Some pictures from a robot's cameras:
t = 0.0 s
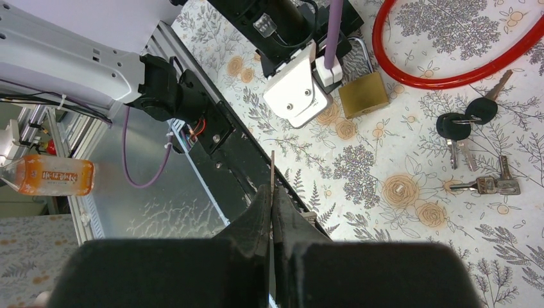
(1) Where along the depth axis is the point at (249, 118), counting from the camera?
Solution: about 18.8 inches
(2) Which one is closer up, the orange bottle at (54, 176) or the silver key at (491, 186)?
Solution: the silver key
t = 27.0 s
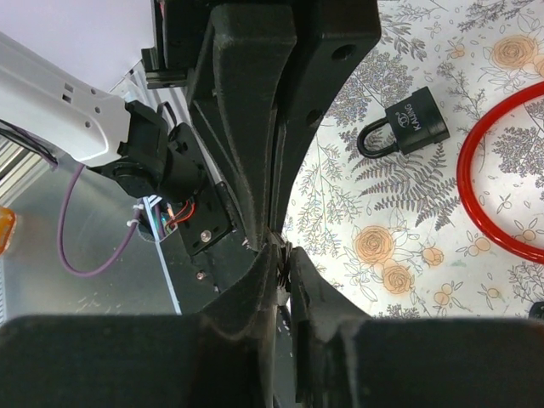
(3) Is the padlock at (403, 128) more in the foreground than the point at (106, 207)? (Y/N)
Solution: Y
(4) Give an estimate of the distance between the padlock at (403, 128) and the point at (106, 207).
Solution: about 18.1 inches
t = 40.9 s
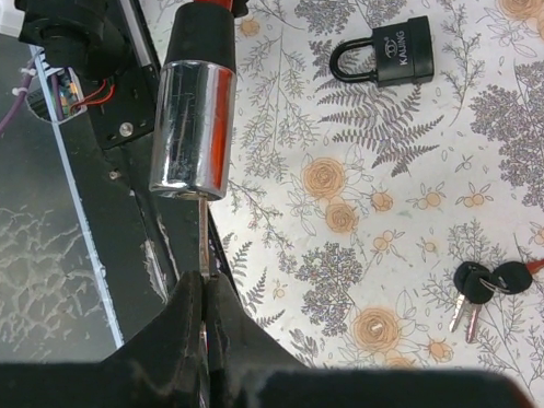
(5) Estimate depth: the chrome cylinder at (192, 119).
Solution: about 5.5 inches
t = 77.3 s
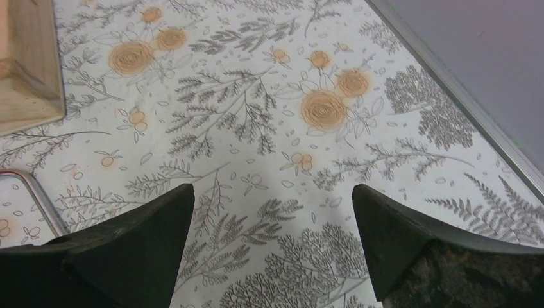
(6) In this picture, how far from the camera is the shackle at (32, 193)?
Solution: about 7.9 inches
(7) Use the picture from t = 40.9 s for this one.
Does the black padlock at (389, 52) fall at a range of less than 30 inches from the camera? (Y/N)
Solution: Y
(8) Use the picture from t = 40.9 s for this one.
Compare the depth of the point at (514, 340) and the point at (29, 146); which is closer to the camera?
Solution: the point at (514, 340)
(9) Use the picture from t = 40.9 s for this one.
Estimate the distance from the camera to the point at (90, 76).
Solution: about 18.8 inches
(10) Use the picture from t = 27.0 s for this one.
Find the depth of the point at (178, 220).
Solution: about 19.4 inches
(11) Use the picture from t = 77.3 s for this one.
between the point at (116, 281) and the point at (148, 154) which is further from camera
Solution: the point at (148, 154)
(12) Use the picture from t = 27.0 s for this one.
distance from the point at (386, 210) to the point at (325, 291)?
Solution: about 11.6 inches
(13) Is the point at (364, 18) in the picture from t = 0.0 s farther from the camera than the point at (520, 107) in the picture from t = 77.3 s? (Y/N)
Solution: Y
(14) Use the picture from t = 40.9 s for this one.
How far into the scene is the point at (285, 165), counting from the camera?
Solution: about 18.4 inches
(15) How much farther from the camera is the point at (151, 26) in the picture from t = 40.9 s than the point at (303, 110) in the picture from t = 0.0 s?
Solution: 10.5 inches
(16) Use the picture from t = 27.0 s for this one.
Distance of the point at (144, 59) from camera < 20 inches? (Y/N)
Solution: Y
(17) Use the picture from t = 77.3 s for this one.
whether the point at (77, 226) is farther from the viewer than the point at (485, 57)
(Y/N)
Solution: N
